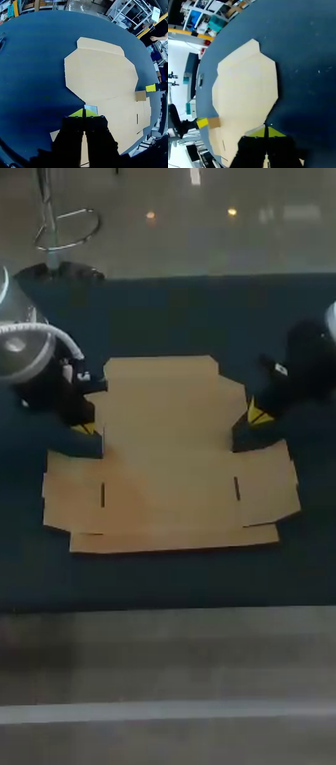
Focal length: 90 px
Camera distance of the cardboard @ (244, 81)?
Answer: 7.7 inches
Which is further off, the surface at (242, 44) or the surface at (256, 117)?
Answer: the surface at (242, 44)
Estimate depth: the surface at (214, 92).
Answer: 12.4 inches
Please estimate how far the cardboard @ (244, 81) lies from the surface at (242, 44).
Answer: 4.3 inches
Say how far the surface at (189, 95) is from the surface at (214, 92).
Answer: 49.1 inches
Depth of the surface at (195, 137) from the viewer?
Answer: 51.9 inches
What's the distance to the surface at (189, 95) from the camera position?
Answer: 47.0 inches
Checking: how far is the surface at (229, 23) from my camera right now?
Answer: 14.1 inches
